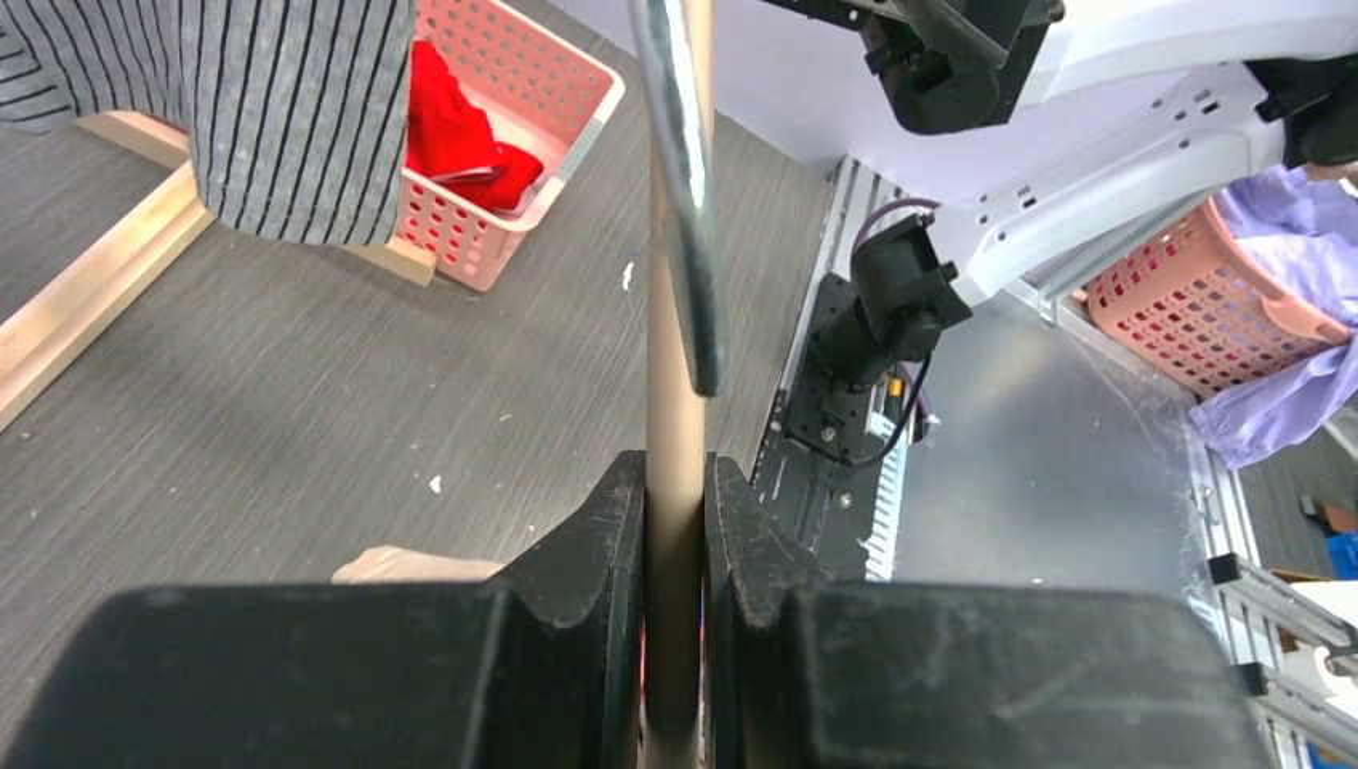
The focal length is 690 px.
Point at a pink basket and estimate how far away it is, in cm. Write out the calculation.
Location: (1190, 305)
Edge pixels: (1163, 371), (1259, 268)
Size in pixels = sqrt((1259 - 1163)^2 + (371 - 268)^2) = 141 px
Physical size ≈ 16.3 cm
Distance from the camera = focal length * physical size / size in pixels = 690 * 16.3 / 141 = 79.8 cm
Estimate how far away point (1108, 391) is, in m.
0.79
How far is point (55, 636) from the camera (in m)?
0.03
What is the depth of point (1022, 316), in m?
0.79
